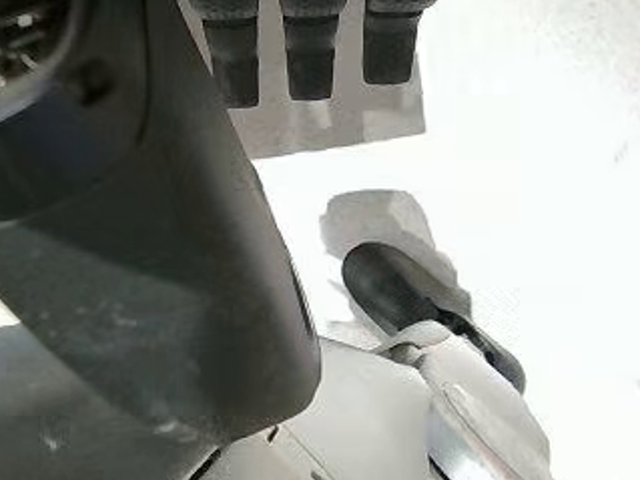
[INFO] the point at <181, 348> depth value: 78 millimetres
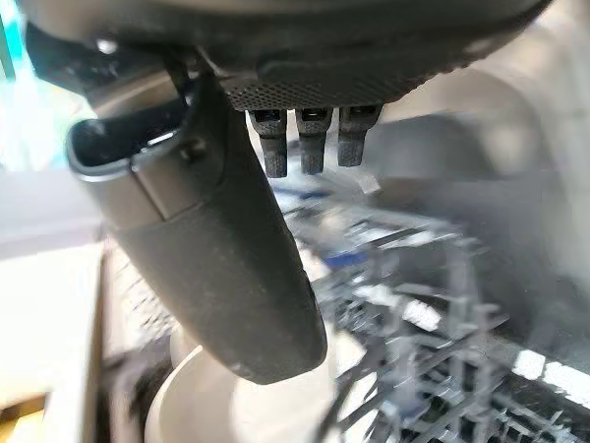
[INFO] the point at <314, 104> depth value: 75 millimetres
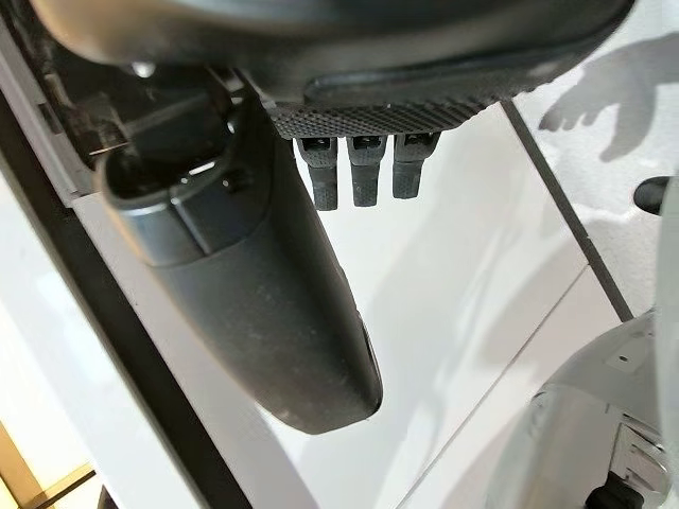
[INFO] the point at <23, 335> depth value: 237 millimetres
